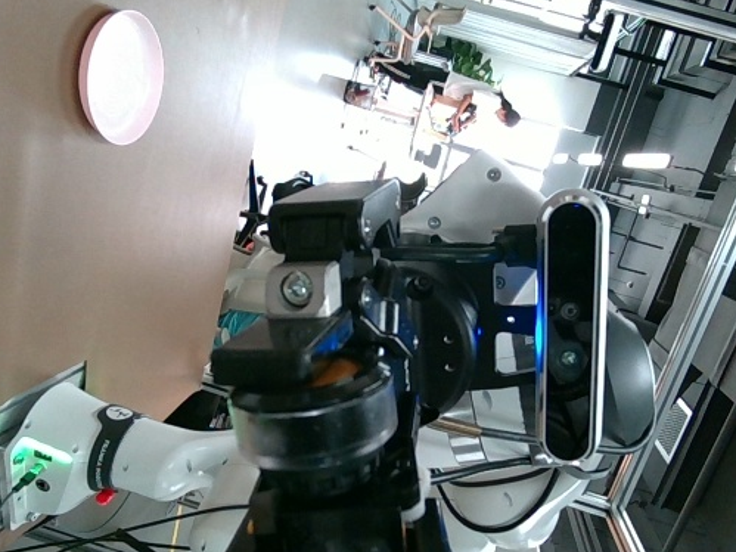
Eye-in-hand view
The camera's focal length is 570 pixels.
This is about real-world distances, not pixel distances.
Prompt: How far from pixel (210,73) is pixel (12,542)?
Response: 895mm

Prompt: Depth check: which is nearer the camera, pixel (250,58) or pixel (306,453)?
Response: pixel (306,453)

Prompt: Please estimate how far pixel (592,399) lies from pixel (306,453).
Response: 111mm

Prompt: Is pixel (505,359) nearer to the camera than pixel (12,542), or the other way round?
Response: pixel (505,359)

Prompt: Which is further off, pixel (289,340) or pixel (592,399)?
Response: pixel (592,399)

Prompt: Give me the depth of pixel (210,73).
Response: 1144mm

